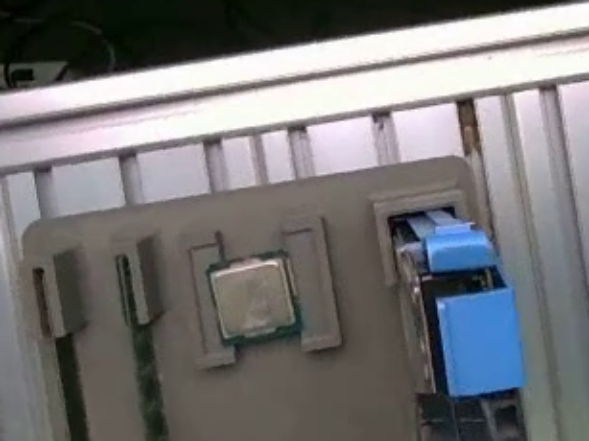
**Swiping on a touchscreen showing this image from the square processor chip at (x=254, y=296) straight over to the disk, would the swipe go right or left?
[A] left [B] right**
B

**To line the green memory strip up vertically with the square processor chip at (x=254, y=296) in the picture, must the green memory strip slide to the right?
[A] yes [B] no**
A

**Would an on-camera flash light the square processor chip at (x=254, y=296) less strongly than the disk?
[A] yes [B] no**
A

**If the image were rotated 90 degrees counterclockwise, would the green memory strip be above or below the disk?
[A] above [B] below**
B

**Would the square processor chip at (x=254, y=296) need a longer hook than the disk to pull it in to the camera?
[A] yes [B] no**
A

